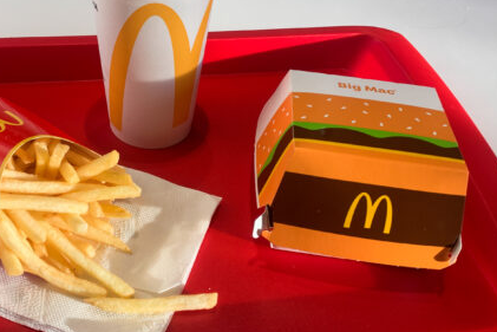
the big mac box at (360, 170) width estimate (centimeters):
11
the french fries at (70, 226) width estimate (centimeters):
9
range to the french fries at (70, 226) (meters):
0.42
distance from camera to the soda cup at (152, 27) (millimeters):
452
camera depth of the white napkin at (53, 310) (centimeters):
41
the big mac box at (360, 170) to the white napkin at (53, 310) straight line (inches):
8
